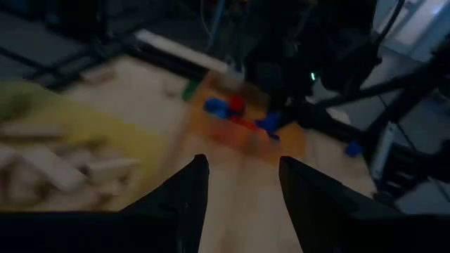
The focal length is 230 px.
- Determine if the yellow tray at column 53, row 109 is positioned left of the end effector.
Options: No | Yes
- Yes
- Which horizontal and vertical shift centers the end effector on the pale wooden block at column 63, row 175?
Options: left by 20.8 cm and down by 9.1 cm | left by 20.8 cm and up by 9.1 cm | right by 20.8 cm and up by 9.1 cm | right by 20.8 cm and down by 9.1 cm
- left by 20.8 cm and down by 9.1 cm
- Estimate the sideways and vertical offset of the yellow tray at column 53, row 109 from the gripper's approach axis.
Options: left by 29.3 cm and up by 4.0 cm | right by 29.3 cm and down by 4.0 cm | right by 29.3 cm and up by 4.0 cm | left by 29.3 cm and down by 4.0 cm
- left by 29.3 cm and down by 4.0 cm
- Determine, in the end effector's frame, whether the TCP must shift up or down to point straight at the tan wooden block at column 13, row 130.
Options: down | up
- down
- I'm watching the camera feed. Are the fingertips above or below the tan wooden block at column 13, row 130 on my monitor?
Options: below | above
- below
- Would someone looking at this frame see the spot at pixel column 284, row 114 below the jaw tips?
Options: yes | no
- no
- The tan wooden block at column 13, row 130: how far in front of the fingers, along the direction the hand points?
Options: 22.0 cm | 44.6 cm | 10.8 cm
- 22.0 cm
